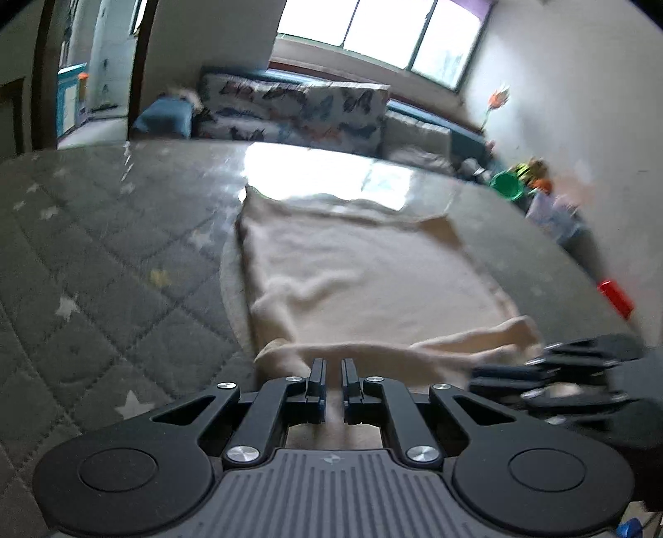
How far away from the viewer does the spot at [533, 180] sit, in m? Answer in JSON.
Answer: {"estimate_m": 1.90}
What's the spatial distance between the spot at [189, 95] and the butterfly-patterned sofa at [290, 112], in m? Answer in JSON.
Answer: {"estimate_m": 0.58}
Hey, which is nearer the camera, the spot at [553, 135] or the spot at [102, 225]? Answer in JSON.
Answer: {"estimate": "spot at [102, 225]"}
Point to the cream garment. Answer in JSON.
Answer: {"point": [356, 273]}
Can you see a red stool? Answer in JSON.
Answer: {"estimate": false}
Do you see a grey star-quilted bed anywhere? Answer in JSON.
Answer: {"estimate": true}
